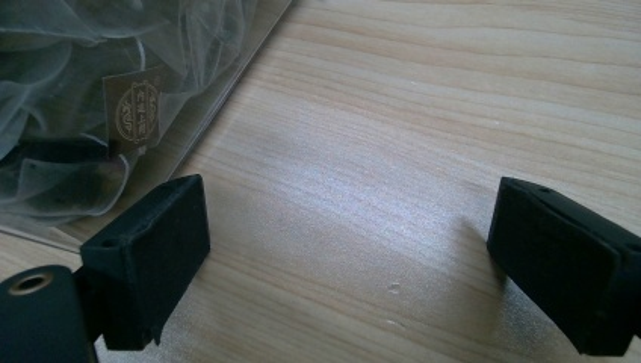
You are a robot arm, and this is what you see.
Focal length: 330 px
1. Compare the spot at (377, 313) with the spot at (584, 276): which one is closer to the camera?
The nearer one is the spot at (584, 276).
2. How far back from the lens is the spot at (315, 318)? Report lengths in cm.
9.5 centimeters or so.
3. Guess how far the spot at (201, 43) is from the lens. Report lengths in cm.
Roughly 10.4 centimeters from the viewpoint.
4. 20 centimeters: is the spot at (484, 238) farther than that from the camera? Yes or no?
No.
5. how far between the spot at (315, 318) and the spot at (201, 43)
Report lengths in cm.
It comes to 9.2 centimeters.
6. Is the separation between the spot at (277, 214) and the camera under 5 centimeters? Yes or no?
No.
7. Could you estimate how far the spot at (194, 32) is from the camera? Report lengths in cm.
The depth is 9.8 centimeters.
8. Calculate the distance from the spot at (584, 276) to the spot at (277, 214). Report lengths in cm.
About 8.0 centimeters.
